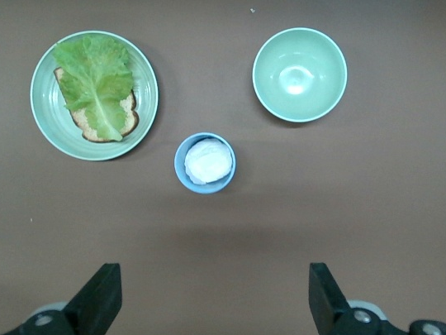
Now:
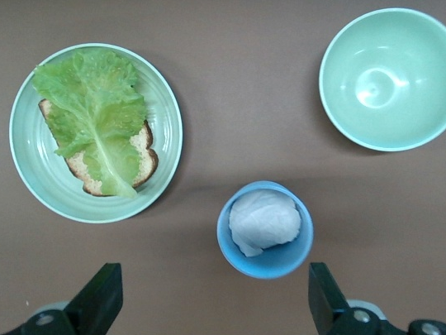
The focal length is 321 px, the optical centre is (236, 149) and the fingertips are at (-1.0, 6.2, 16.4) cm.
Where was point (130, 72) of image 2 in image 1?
[124, 54]
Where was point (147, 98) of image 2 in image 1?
[134, 74]
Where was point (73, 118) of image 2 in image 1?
[79, 83]
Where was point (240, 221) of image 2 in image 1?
[193, 162]
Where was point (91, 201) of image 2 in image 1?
[86, 145]
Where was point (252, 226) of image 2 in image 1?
[201, 166]
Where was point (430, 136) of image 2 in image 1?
[321, 112]
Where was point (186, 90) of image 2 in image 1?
[163, 71]
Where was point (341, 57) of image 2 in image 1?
[271, 57]
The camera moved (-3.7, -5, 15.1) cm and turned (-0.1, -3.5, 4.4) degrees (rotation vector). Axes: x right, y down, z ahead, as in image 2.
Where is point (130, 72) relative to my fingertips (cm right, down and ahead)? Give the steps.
Same point in image 1: (124, 54)
Lens distortion: small
With the camera's turn undone = (124, 54) rotated by (0.1, 3.5, -4.4) degrees = (139, 63)
Parallax in x = 139 - 130 = 9 px, too small to triangulate
Depth by eye ~ 34.1 cm
Right of the camera = (x - centre x) * depth / focal length = (130 - 236) * 34.1 / 321 = -11.3 cm
Down from the camera = (y - centre y) * depth / focal length = (72 - 149) * 34.1 / 321 = -8.2 cm
From the fingertips = (right, down, depth) - fingertips = (-11.3, -8.2, 34.1) - (-1.0, 6.2, 16.4) = (-10.3, -14.4, 17.7) cm
Between the fingers? no
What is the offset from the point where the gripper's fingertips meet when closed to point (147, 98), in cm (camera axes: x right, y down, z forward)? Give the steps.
Same point in image 1: (134, 74)
Lens distortion: small
With the camera's turn undone = (134, 74) rotated by (0.1, 3.5, -4.4) degrees = (150, 82)
Parallax in y = 82 - 98 = -16 px
Pixels from centre = 82 - 149 = -67 px
Depth = (focal length * move down - pixels from centre * move ahead) / parallax = (321 * (-5) - (-67) * 15.1) / (-16) = (-1605 - (-1011.7)) / (-16) = -593.3 / (-16) = 37.1 cm
Right of the camera = (x - centre x) * depth / focal length = (147 - 236) * 37.1 / 321 = -10.3 cm
Down from the camera = (y - centre y) * depth / focal length = (98 - 149) * 37.1 / 321 = -5.9 cm
From the fingertips = (right, down, depth) - fingertips = (-10.3, -5.9, 37.1) - (-1.0, 6.2, 16.4) = (-9.3, -12.1, 20.7) cm
Between the fingers? no
